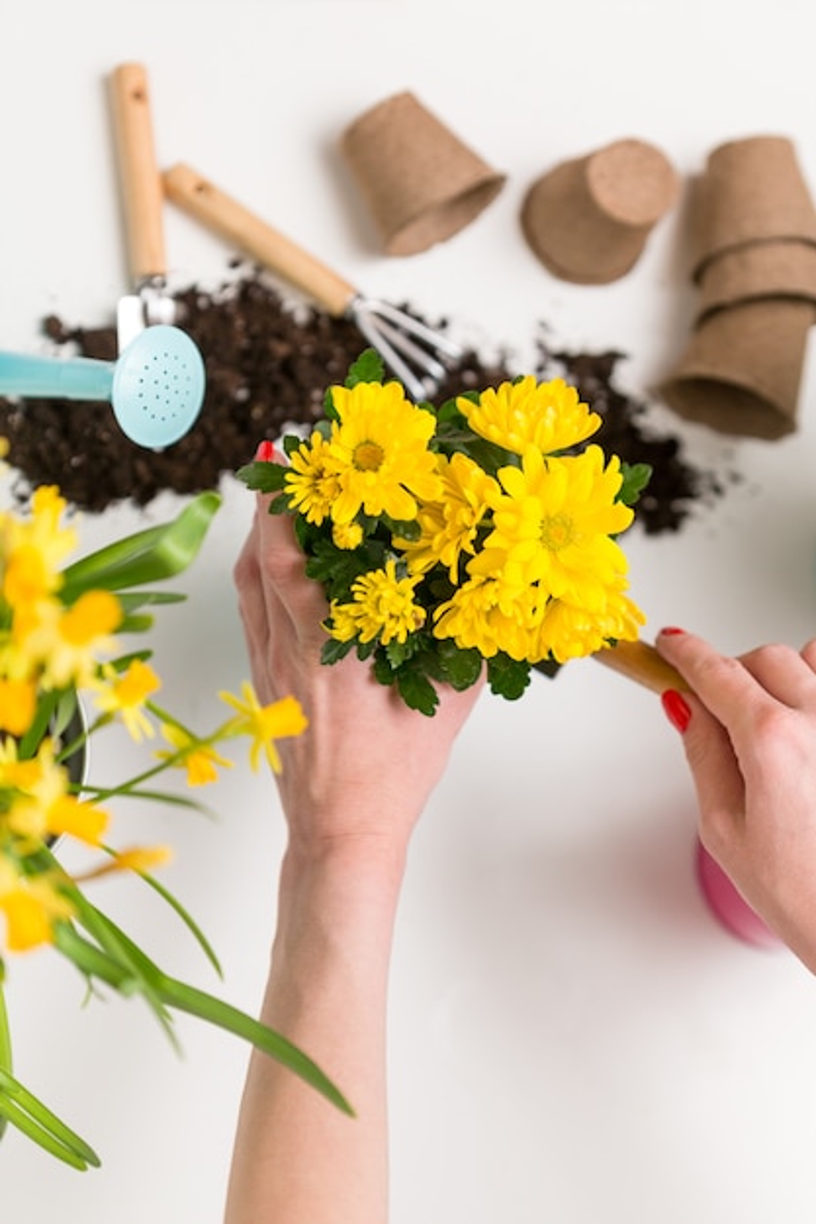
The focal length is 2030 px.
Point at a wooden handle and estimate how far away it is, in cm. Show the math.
Location: (137, 173)
Edges: (126, 65), (149, 278)
Apparent size = √((149 − 126)² + (278 − 65)²) = 214 px
Physical size ≈ 12.2 cm
Distance from the camera = focal length × physical size ÷ apparent size = 2030 × 12.2 ÷ 214 = 115.7 cm
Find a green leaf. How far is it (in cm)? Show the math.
Location: (177, 996)
Edges: (59, 925), (349, 1105)
Apparent size = √((349 − 59)² + (1105 − 925)²) = 341 px
Physical size ≈ 13.0 cm
Distance from the camera = focal length × physical size ÷ apparent size = 2030 × 13.0 ÷ 341 = 77.4 cm
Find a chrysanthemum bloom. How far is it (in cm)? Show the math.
Location: (558, 528)
Edges: (511, 595), (597, 446)
Apparent size = √((597 − 511)² + (595 − 446)²) = 172 px
Physical size ≈ 6.9 cm
Distance from the camera = focal length × physical size ÷ apparent size = 2030 × 6.9 ÷ 172 = 81.4 cm
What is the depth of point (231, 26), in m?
1.216
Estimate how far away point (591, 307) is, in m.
1.205
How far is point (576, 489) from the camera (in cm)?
81.8
